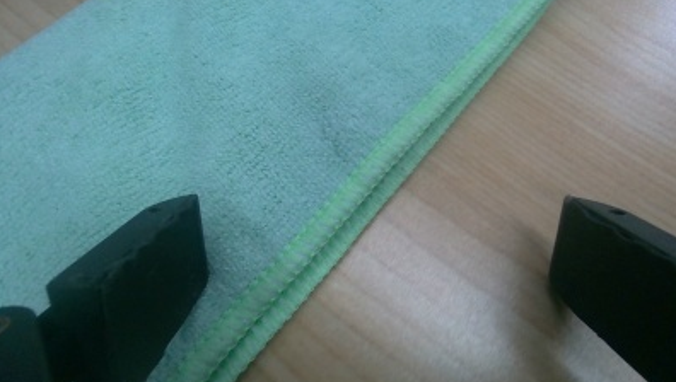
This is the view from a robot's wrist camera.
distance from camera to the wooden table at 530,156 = 4.4 inches
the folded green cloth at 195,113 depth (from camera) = 4.1 inches
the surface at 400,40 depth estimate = 4.7 inches
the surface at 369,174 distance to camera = 4.2 inches
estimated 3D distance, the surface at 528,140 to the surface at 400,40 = 2.0 inches
